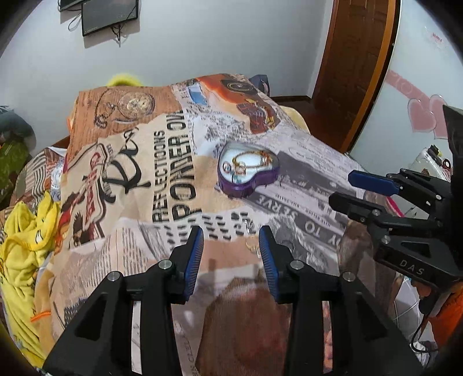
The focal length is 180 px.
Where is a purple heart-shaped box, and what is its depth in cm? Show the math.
Location: (254, 167)
Endpoints: (217, 167), (277, 174)
Apparent size = √((277 - 217)² + (174 - 167)²) = 60 px
Physical size ≈ 9.7 cm
Depth = focal length × physical size / apparent size = 180 × 9.7 / 60 = 29.1 cm
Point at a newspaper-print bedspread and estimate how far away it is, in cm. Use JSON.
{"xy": [143, 150], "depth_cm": 30.4}
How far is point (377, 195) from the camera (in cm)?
27.4
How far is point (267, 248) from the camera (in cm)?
9.2
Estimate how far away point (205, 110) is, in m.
0.534
